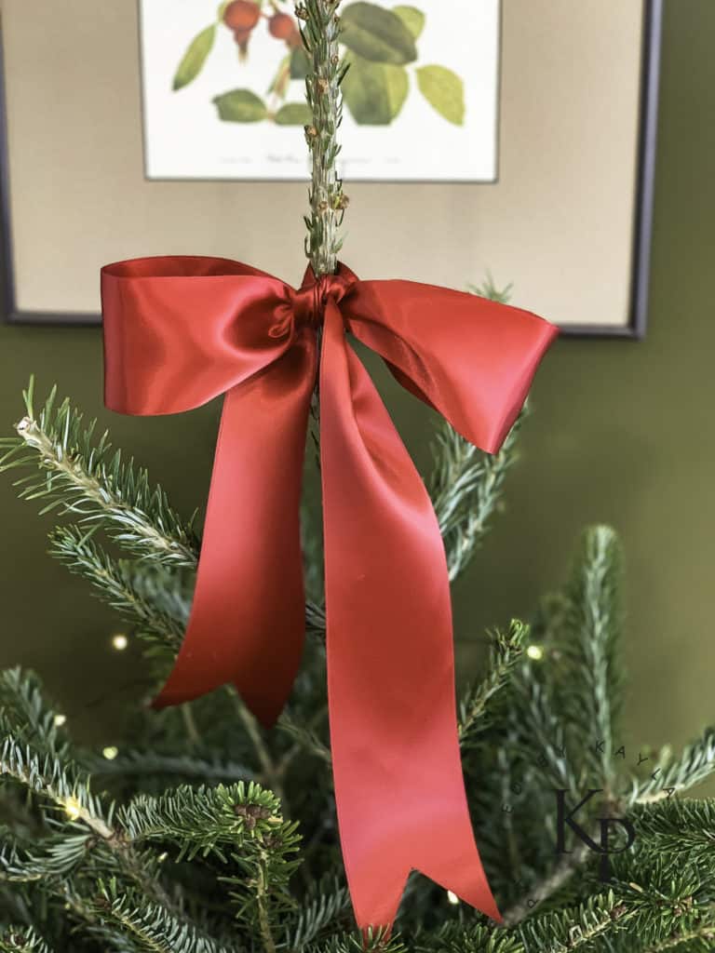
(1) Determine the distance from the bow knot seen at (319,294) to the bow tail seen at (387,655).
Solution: That's roughly 7.2in.
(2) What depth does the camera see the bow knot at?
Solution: Around 23.8in.
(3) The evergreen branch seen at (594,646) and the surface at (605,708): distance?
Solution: Somewhere around 1.5in.
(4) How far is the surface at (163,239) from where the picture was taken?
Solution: 31.8in, roughly.
